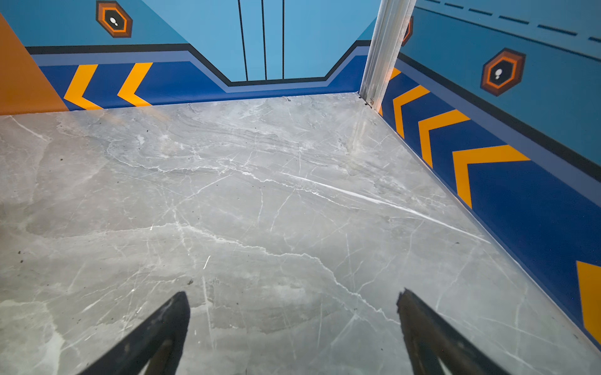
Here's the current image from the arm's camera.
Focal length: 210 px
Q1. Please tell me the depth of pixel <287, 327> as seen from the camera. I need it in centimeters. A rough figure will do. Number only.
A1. 16

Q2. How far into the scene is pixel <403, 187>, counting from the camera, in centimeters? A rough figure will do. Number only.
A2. 26

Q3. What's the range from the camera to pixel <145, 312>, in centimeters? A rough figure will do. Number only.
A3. 16

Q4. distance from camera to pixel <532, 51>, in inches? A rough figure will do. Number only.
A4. 9

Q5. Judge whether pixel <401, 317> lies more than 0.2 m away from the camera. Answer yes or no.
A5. no

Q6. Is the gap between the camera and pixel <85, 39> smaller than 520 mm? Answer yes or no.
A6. yes

